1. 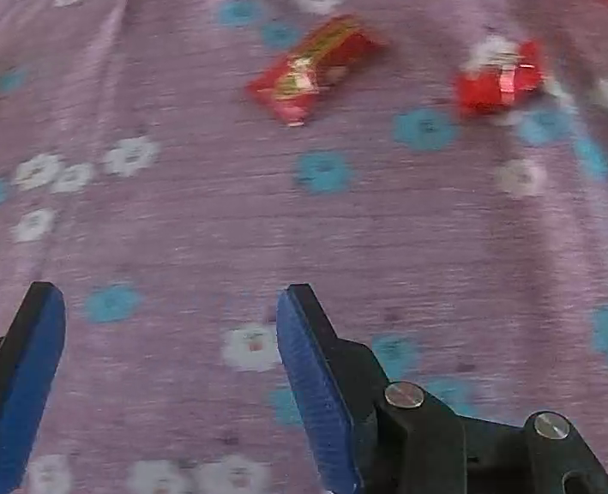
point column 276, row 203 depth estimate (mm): 202
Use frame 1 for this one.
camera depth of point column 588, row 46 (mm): 214
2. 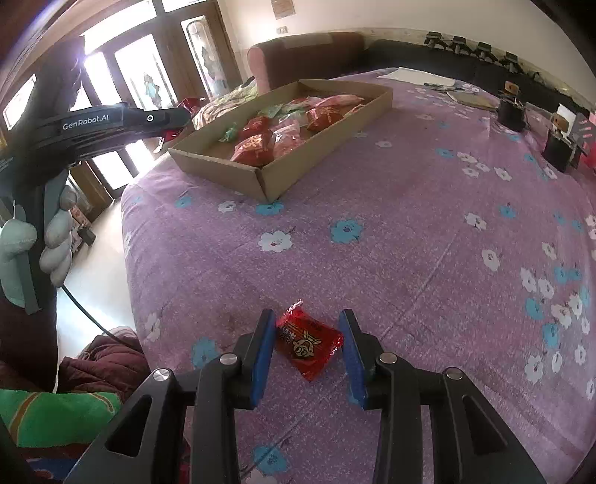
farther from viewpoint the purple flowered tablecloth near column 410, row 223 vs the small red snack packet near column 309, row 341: purple flowered tablecloth
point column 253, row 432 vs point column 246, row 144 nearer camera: point column 253, row 432
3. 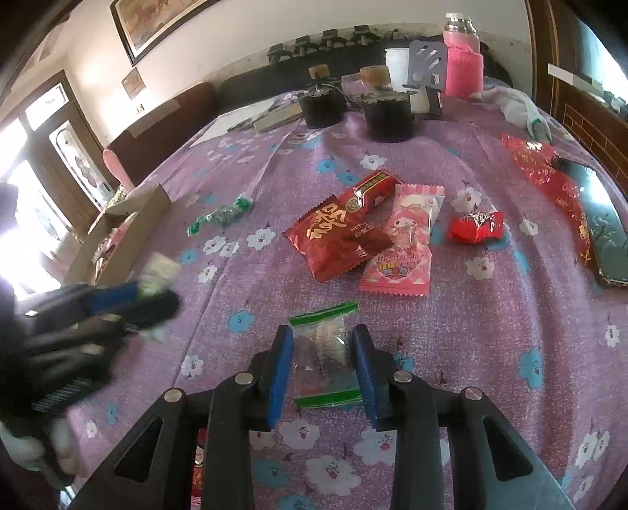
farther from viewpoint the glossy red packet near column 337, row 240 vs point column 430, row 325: glossy red packet near column 337, row 240
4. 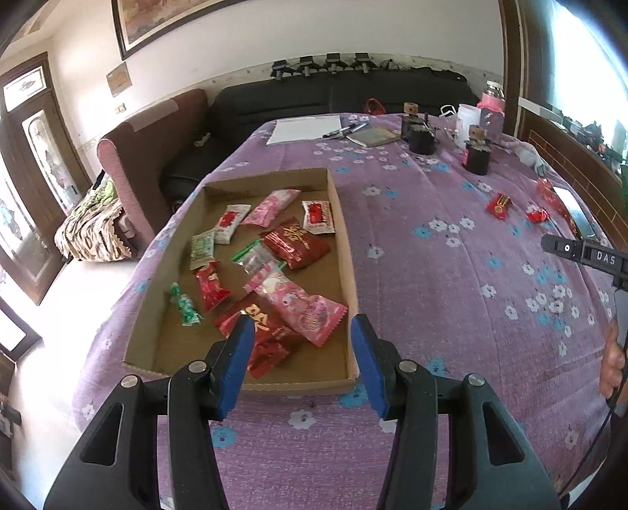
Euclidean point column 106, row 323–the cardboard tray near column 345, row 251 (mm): 309
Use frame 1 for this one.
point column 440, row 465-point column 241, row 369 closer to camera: point column 440, row 465
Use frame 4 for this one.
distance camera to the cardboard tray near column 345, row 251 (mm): 226
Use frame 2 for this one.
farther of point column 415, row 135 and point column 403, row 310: point column 415, row 135
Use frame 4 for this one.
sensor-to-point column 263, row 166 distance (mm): 448
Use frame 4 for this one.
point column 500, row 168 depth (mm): 349
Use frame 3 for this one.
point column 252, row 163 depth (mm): 287
